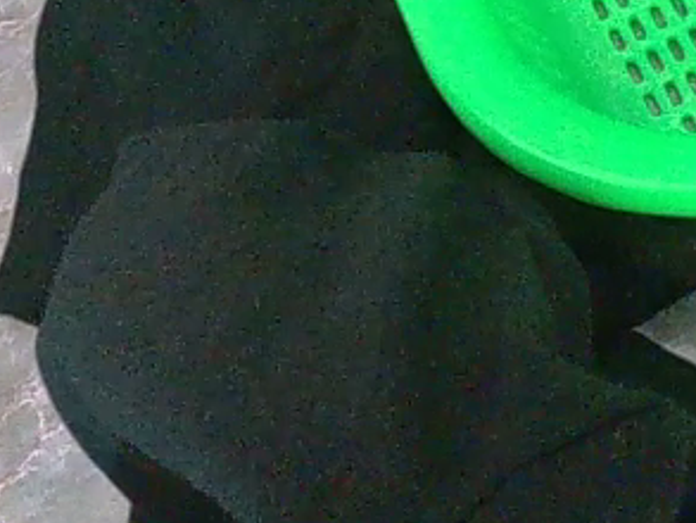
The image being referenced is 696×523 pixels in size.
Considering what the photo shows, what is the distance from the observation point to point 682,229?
25.3 cm

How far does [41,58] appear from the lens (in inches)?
13.60

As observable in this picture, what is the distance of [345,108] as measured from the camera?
299 millimetres

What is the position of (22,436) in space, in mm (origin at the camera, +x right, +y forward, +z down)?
(-114, 326, 62)

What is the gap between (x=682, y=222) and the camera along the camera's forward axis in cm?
25.3

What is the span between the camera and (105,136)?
0.329 meters

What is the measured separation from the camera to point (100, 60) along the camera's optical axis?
0.336m

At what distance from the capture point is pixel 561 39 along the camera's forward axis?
0.902 feet

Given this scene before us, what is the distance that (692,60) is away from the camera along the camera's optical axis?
268 millimetres

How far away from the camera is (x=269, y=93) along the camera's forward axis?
308 mm
